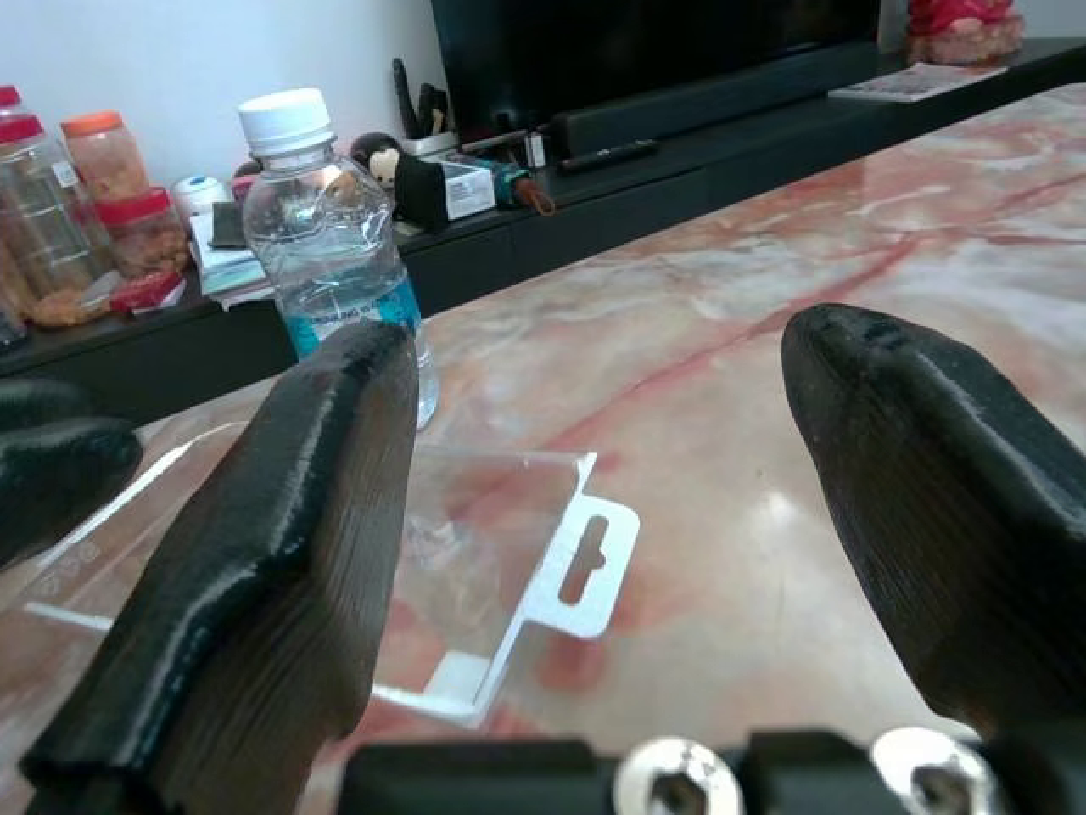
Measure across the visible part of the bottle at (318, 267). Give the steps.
True size ≈ 4.7 cm
Opposite edges: (270, 281), (394, 247)
Apparent size = √((394 − 270)² + (281 − 247)²) = 129 px
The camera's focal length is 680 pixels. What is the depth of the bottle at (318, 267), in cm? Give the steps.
Depth = focal length × true size ÷ apparent size = 680 × 4.7 ÷ 129 = 24.8 cm
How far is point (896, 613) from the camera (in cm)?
7.4
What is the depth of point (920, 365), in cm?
7.0
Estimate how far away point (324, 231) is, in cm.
24.3
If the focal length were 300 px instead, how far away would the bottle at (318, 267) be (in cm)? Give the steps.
Depth = focal length × true size ÷ apparent size = 300 × 4.7 ÷ 129 = 10.9 cm
